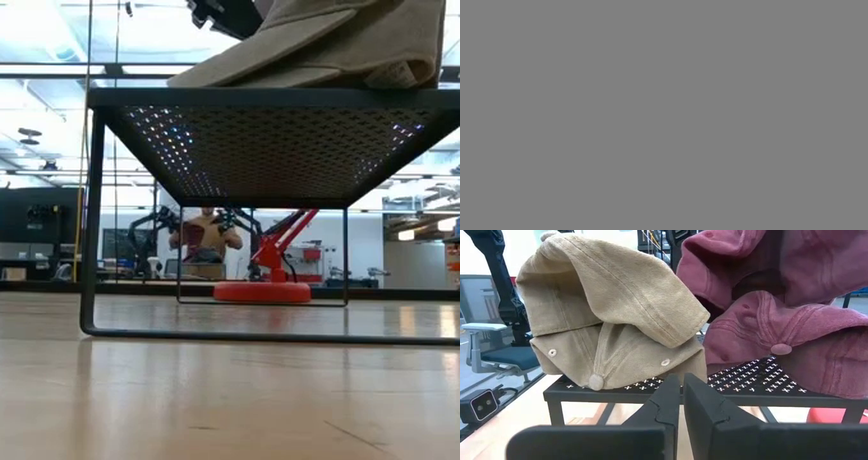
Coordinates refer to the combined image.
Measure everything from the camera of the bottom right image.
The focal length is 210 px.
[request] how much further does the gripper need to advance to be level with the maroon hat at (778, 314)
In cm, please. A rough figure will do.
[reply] 11
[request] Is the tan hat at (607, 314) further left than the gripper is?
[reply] Yes
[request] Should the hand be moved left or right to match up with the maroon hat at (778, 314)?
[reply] right
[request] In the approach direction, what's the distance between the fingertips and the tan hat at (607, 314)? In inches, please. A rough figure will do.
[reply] 4
